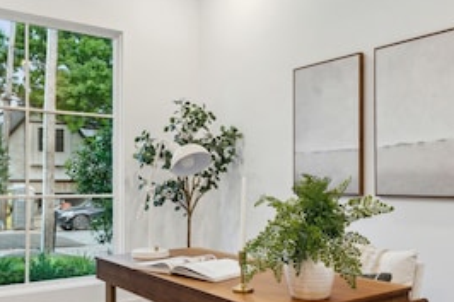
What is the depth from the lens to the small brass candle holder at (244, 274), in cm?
178.5
